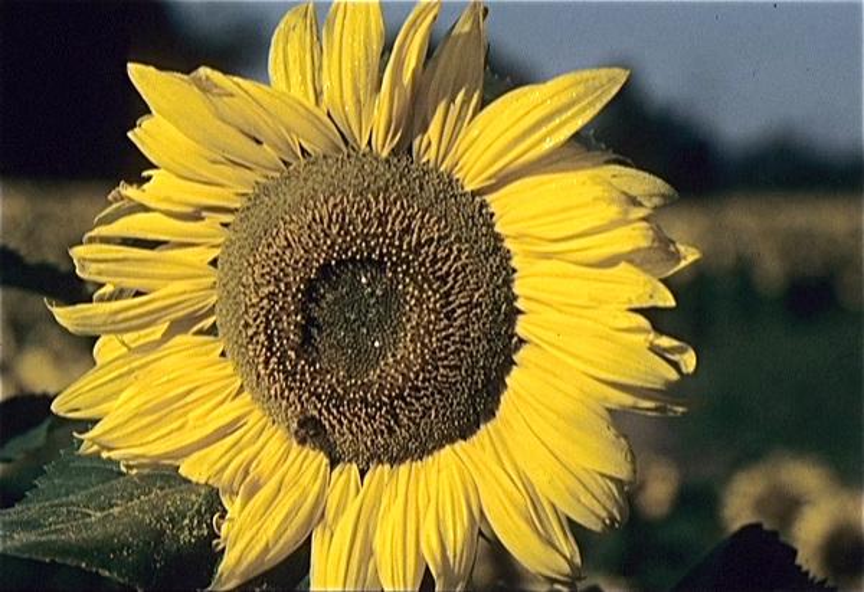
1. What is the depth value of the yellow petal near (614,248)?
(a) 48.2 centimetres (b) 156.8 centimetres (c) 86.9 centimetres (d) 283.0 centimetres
(c) 86.9 centimetres
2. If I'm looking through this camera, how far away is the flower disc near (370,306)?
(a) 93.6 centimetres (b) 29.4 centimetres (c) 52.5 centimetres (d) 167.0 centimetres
(a) 93.6 centimetres
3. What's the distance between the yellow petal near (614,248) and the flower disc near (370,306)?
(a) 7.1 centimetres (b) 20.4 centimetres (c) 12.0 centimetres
(c) 12.0 centimetres
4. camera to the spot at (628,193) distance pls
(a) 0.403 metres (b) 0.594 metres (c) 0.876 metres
(c) 0.876 metres
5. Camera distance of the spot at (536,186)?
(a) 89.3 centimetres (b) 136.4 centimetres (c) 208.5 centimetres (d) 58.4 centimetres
(a) 89.3 centimetres
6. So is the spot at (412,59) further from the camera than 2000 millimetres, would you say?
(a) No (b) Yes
(a) No
